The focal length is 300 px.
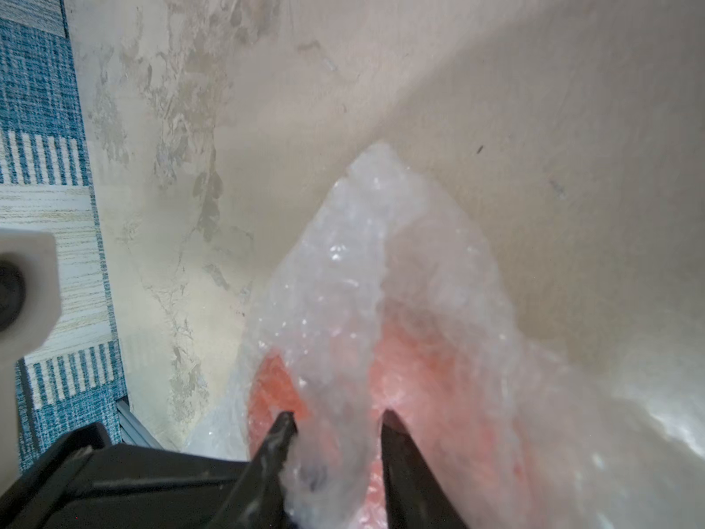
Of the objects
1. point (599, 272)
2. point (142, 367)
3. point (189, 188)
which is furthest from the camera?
point (142, 367)

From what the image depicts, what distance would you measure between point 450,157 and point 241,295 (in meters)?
0.18

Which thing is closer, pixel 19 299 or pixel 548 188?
pixel 19 299

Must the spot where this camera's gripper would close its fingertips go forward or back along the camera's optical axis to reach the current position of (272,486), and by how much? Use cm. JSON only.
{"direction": "back", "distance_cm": 2.9}

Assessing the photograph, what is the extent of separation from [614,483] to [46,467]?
0.20m

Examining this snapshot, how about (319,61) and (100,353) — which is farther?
(100,353)

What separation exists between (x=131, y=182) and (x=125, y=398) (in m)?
0.42

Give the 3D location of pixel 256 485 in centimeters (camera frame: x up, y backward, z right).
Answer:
(-4.5, -6.5, -2.1)

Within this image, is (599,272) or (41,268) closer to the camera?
(41,268)

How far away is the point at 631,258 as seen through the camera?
100 mm

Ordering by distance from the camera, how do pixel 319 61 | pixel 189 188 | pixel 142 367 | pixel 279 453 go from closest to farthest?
pixel 279 453
pixel 319 61
pixel 189 188
pixel 142 367

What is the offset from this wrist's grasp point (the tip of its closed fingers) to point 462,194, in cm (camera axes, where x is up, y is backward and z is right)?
(7.7, -3.1, 5.0)

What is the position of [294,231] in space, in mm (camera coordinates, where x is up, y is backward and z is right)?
(20, -189, -38)

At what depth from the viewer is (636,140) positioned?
0.314ft

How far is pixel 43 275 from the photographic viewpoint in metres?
0.08

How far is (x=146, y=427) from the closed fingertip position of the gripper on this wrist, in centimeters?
50.3

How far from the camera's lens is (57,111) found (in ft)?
1.44

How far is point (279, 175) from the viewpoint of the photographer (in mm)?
188

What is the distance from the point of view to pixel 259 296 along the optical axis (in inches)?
8.68

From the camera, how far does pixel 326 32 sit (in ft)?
0.50

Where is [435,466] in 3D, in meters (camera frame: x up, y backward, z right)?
(-0.072, -0.116, 0.031)

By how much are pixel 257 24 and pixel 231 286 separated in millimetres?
173

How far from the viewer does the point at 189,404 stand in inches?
13.12

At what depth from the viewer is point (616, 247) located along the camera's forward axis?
0.10 m

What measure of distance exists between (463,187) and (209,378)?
0.29m

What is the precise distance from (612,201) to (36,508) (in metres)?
0.19

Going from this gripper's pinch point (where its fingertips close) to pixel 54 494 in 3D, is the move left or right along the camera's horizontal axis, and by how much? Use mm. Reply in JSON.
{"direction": "left", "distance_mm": 84}
